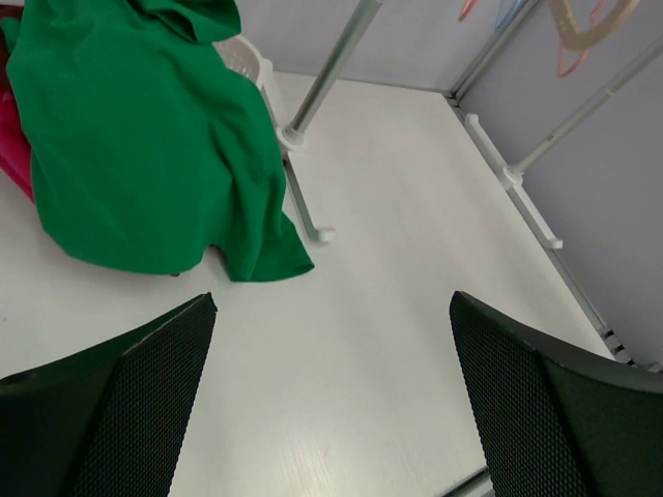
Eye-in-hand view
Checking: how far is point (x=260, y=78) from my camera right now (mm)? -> Roughly 561mm
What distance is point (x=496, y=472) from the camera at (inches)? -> Roughly 4.2in
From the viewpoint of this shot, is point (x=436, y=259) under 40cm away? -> Nope
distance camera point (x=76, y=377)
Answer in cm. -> Roughly 7.5cm
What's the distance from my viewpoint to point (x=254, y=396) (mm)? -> Roughly 419mm
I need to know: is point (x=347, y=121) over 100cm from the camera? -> Nope
